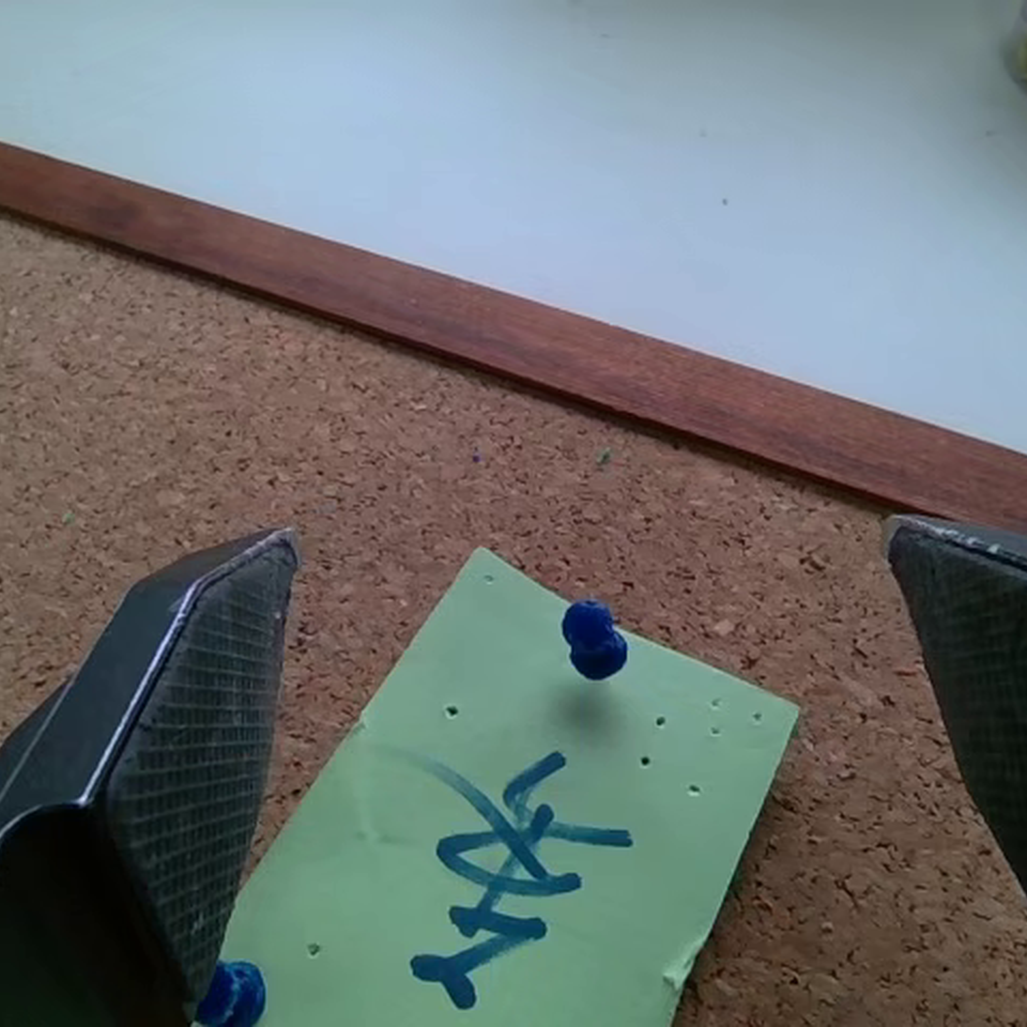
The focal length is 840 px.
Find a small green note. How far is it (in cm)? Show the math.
Pixel: (512, 854)
Opposite edges: (327, 764), (697, 949)
Apparent size = √((697 - 327)² + (949 - 764)²) = 414 px
Physical size ≈ 5.4 cm
Depth = focal length × physical size / apparent size = 840 × 5.4 / 414 = 11.0 cm
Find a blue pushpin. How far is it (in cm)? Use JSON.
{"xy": [587, 625], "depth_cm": 11.5}
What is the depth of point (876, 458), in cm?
14.3
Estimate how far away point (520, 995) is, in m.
0.10
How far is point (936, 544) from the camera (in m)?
0.09
